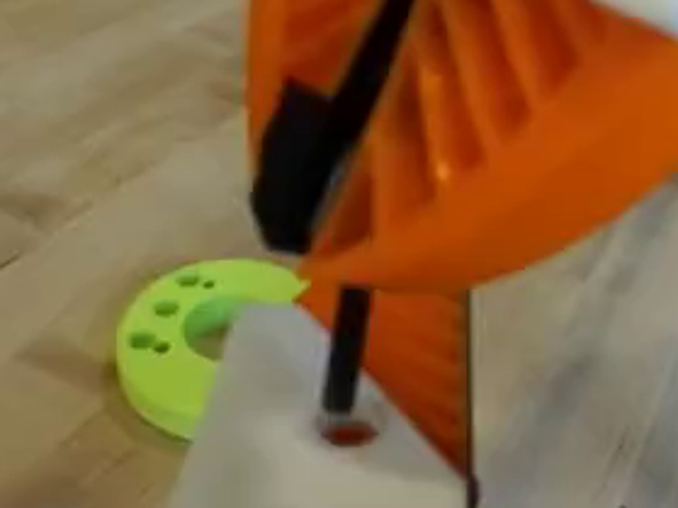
Operator: Would you say the point at (x=273, y=115) is behind the point at (x=215, y=110), depth-wise, from the camera's view?
Robot: no
Operator: What's the camera depth reading for the point at (x=545, y=326) (millimetres)? Just the number.
Robot: 411
Operator: Calculate the distance from the point at (x=428, y=40) to the point at (x=190, y=76). In millimetres, please. Just the number.
Robot: 450
Operator: Which object lies further away from the lens, the point at (x=69, y=477) or the point at (x=190, y=76)?
Robot: point at (x=190, y=76)
Operator: Tell me the distance between the point at (x=273, y=115) and the point at (x=215, y=110). In millimetres, please. Just the number.
Robot: 390
Operator: At what distance from the camera does the point at (x=428, y=40) appear (millimetres)? Just the number.
Robot: 129
